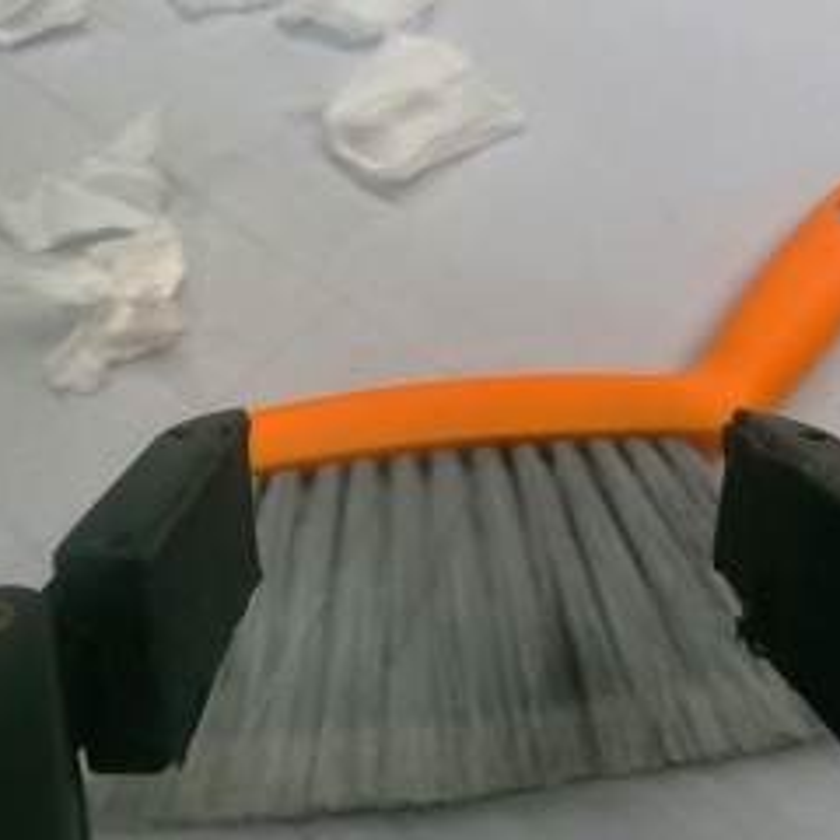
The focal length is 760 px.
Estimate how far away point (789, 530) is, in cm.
8.4
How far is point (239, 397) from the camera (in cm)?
17.8
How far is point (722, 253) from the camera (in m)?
0.206
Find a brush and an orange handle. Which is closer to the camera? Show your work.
Brush: pixel (484, 649), depth ≈ 13.6 cm
Orange handle: pixel (820, 274), depth ≈ 18.5 cm
Comparison: 13.6 < 18.5
Answer: brush
